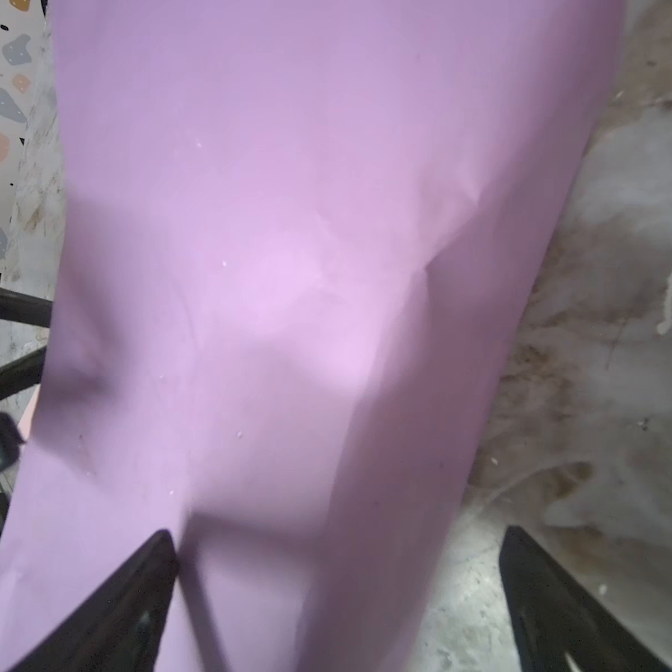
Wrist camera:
<question>What planar nudge makes the fingers point straight at the lilac paper-covered bulge? Answer in a sentence.</question>
<answer>For the TCP to aim directly at the lilac paper-covered bulge, the required in-plane correction is 0.1 inches left and 3.3 inches up.</answer>
<question>Quick one: depth of the lilac paper-covered bulge? Answer in a sentence.</question>
<answer>The lilac paper-covered bulge has a depth from the camera of 2.7 inches.</answer>
